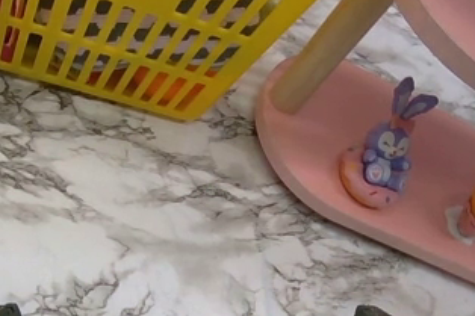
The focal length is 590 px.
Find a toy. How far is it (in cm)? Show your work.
Pixel: (375, 168)
Opposite edges: (354, 197), (433, 95)
Apparent span = sqrt((433 - 354)^2 + (197 - 95)^2) = 129 px
True span ≈ 10.3 cm
Distance = focal length * true span / apparent span = 590 * 10.3 / 129 = 47.1 cm
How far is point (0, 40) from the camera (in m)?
0.397
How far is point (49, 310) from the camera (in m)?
0.380
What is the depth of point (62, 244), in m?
0.403
